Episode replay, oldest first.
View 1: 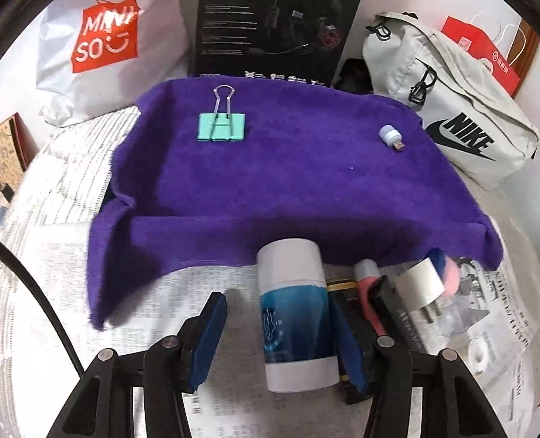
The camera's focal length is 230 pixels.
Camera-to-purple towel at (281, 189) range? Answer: Approx. 17.7 cm.
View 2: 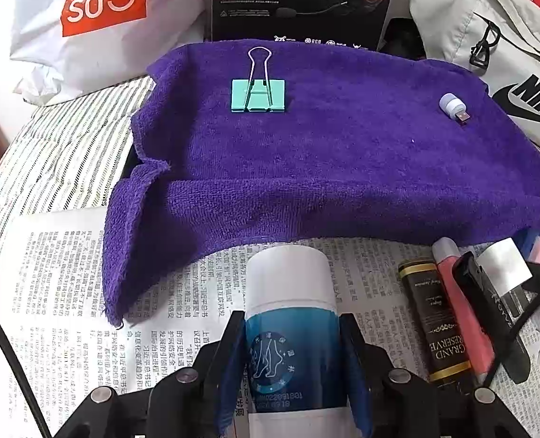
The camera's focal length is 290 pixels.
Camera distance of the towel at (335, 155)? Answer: Approx. 19.1 cm.
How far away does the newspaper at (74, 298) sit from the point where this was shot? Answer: Approx. 12.3 cm.
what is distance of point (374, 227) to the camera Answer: Approx. 14.4 cm.
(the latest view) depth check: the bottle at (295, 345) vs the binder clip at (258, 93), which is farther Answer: The binder clip.
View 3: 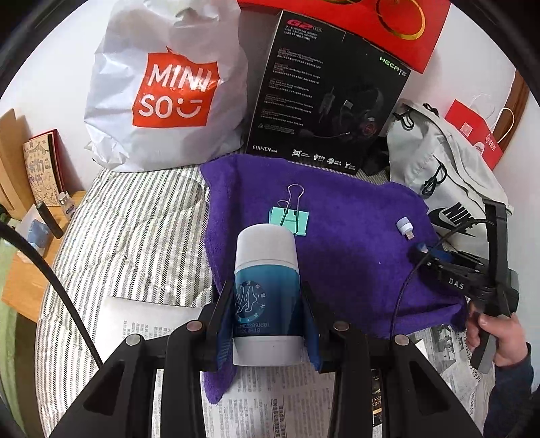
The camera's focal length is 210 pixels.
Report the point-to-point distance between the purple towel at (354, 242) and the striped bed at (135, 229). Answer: Approx. 26.0 cm.
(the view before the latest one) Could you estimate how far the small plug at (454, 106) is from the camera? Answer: Approx. 23.7 cm.
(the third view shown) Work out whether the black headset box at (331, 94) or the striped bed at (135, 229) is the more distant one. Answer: The black headset box.
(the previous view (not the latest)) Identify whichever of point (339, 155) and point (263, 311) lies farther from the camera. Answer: Point (339, 155).
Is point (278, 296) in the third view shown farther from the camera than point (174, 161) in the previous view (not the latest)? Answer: Nope.
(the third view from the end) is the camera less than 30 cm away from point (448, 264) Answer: Yep.
